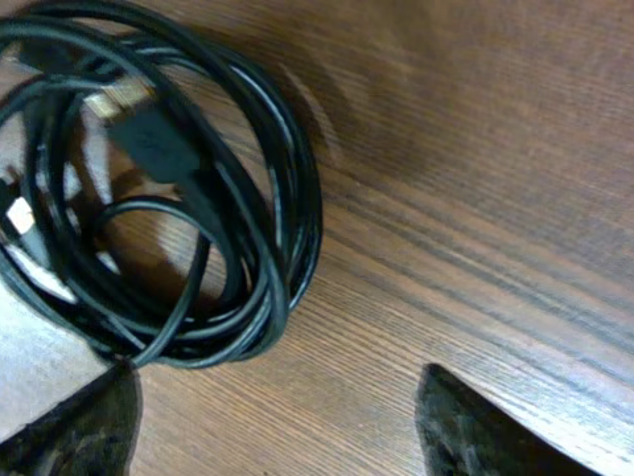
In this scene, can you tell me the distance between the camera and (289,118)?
0.138 m

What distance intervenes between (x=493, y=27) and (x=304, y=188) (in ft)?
0.247

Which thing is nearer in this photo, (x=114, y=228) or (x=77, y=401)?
(x=77, y=401)

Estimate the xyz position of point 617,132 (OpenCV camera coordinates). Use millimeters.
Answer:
(88, -31, 132)

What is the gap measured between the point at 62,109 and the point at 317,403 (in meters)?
0.154

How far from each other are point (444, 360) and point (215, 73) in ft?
0.402

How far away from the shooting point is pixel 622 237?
13.7 cm

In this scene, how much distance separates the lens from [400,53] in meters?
0.141

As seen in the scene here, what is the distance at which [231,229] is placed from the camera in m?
0.122

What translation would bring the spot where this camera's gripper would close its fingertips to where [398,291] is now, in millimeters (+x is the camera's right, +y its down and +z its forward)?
(37, -15, 61)

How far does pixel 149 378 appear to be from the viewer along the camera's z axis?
190mm

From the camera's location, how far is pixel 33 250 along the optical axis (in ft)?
0.539

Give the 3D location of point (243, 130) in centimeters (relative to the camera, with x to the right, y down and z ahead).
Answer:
(-2.7, -4.0, 15.7)

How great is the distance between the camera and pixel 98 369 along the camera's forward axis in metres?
0.196

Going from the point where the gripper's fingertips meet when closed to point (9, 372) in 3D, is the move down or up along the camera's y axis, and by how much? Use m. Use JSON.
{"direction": "down", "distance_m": 0.036}

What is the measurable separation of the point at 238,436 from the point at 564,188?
0.515 feet

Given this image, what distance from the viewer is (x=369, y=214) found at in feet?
0.503

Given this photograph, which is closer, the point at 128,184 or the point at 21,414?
the point at 128,184

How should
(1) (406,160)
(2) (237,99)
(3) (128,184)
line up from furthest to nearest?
1. (3) (128,184)
2. (1) (406,160)
3. (2) (237,99)

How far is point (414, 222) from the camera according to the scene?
0.150 m

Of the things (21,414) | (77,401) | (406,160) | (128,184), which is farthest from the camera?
(21,414)

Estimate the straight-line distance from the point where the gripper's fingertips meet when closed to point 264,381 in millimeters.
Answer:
86

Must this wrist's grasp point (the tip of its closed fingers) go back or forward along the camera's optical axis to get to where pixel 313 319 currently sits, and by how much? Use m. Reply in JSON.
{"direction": "forward", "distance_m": 0.071}

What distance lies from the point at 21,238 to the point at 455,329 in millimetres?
171

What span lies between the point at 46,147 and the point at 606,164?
19.5 cm

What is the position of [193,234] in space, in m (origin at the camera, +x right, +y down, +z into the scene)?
(-0.050, -0.001, 0.171)

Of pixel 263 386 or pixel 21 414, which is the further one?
pixel 21 414
